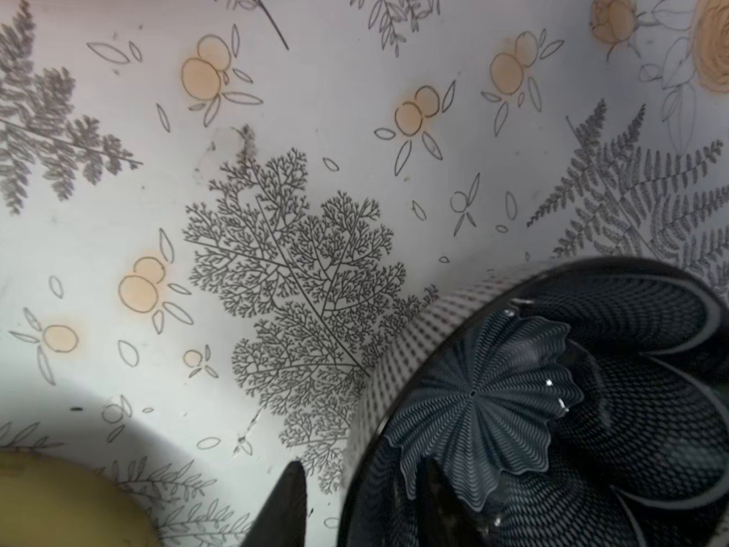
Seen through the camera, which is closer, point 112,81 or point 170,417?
point 112,81

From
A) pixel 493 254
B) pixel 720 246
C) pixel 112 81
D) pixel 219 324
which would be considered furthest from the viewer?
pixel 720 246

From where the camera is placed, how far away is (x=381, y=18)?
0.351ft

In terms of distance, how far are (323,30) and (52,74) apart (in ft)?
0.230

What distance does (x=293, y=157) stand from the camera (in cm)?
10.9

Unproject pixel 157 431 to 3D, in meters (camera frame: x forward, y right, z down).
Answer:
(0.116, -0.067, 0.047)

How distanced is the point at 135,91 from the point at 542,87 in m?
0.126

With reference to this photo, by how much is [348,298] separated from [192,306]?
4.9 cm

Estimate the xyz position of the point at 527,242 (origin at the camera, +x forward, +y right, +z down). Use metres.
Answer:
(0.138, 0.061, -0.011)

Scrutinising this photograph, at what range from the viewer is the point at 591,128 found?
5.30 inches

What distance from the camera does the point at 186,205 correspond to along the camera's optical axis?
0.104m

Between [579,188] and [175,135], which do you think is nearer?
[175,135]

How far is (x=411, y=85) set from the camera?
11.4 centimetres

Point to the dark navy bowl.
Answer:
[565, 422]

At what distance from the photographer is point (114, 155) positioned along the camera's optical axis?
97mm

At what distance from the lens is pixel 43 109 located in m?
0.090

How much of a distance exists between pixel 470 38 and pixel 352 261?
7.5cm

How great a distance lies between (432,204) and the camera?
0.125 m
